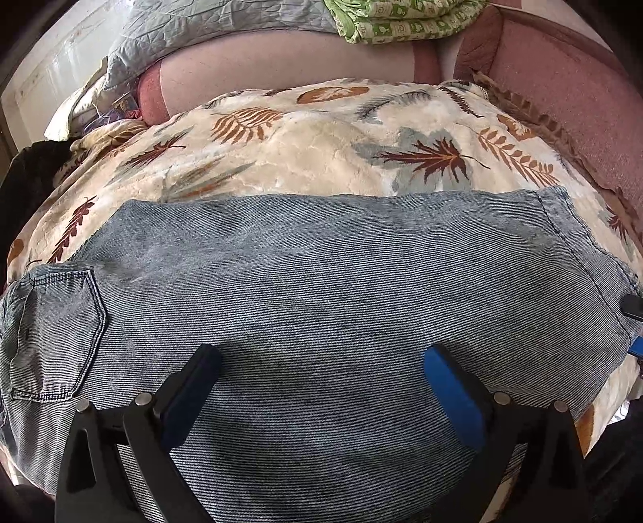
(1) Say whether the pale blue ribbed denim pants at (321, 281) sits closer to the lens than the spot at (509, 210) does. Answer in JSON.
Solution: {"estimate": true}
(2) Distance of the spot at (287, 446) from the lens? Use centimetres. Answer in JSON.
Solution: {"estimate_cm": 8.1}
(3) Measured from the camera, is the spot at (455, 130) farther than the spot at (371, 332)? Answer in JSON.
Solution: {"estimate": true}
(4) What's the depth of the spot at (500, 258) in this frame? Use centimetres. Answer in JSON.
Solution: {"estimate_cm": 11.4}
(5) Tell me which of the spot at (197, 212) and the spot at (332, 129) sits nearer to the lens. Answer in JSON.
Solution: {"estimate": "spot at (197, 212)"}
